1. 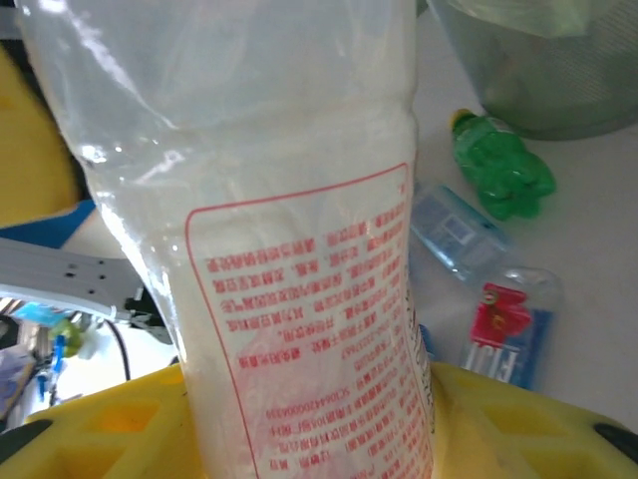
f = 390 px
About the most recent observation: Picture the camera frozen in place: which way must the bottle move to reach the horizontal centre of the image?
Left.
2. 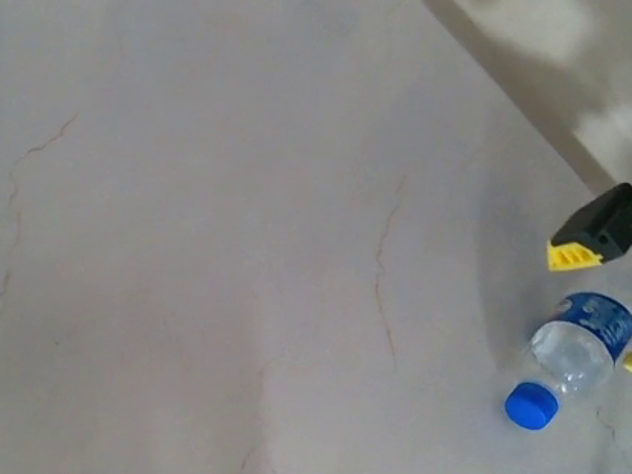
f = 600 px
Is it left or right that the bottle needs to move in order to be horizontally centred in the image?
Left.
